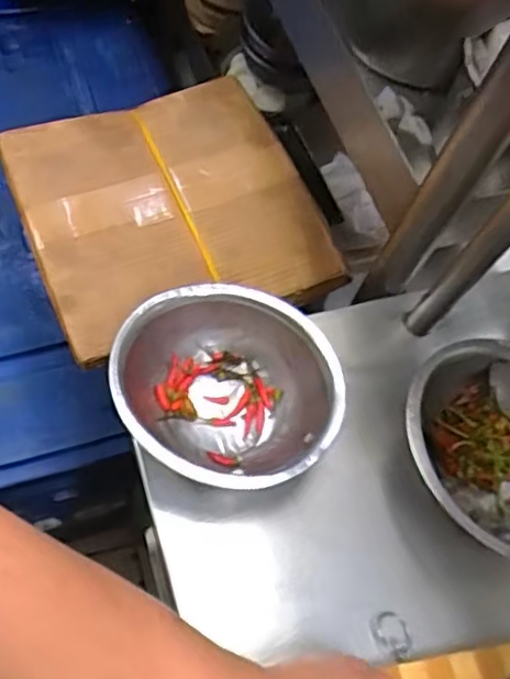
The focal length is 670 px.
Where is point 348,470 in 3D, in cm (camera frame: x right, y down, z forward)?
(7.7, 11.1, 60.1)

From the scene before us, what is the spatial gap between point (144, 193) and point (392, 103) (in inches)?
10.93

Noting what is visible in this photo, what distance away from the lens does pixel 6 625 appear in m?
0.299

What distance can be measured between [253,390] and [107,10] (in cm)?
87.3

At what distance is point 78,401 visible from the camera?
861 mm

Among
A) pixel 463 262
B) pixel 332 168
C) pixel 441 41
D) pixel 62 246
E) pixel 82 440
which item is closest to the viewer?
pixel 463 262

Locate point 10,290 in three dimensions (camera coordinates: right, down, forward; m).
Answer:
(-0.348, -0.069, 0.912)

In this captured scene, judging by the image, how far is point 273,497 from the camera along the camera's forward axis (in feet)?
1.886

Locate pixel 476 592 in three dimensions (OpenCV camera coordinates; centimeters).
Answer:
(17.6, 20.4, 59.4)

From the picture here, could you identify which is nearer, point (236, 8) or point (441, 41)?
point (441, 41)

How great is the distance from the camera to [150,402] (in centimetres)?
56.6

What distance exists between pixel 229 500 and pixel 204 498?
0.020m

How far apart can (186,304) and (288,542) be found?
0.208 meters

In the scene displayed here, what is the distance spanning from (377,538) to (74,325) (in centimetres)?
32.5

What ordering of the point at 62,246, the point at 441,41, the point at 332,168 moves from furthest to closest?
1. the point at 332,168
2. the point at 441,41
3. the point at 62,246

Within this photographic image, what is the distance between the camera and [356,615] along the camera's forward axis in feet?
1.762

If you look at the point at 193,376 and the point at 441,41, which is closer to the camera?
the point at 193,376

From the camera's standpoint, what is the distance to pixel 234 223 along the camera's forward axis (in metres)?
0.694

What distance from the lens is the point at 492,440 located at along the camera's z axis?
1.995 ft

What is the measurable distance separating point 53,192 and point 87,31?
0.644m

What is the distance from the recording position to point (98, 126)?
721 millimetres

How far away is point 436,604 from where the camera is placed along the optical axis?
1.861 ft
